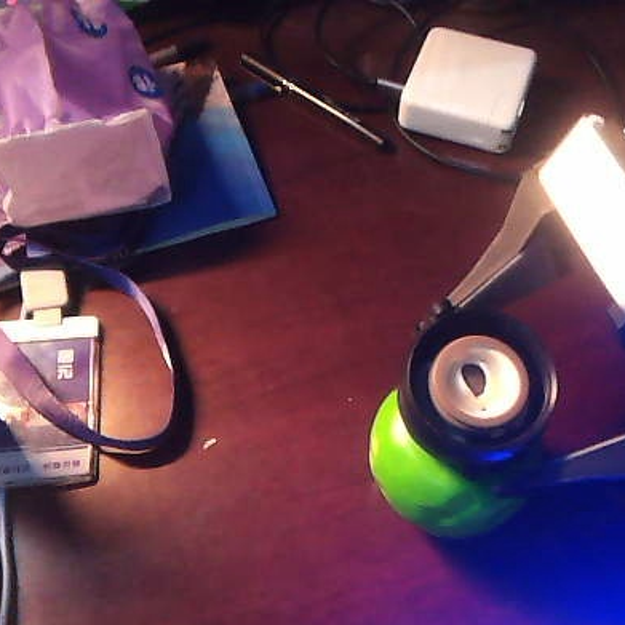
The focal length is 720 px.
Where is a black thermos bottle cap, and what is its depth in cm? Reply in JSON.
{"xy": [481, 384], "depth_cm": 29.7}
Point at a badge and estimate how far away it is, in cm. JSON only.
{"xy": [37, 414], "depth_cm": 40.5}
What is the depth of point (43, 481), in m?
0.388
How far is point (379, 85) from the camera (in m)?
0.515
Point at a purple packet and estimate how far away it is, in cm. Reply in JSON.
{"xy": [61, 104], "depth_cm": 39.3}
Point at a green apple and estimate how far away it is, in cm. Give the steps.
Position in the image: (429, 478)
Edges: (372, 429), (485, 530)
Apparent size = √((485 - 372)² + (530 - 429)²) = 152 px
Physical size ≈ 6.9 cm
Distance = focal length × physical size / apparent size = 720 × 6.9 / 152 = 32.7 cm
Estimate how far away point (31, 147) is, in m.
0.395
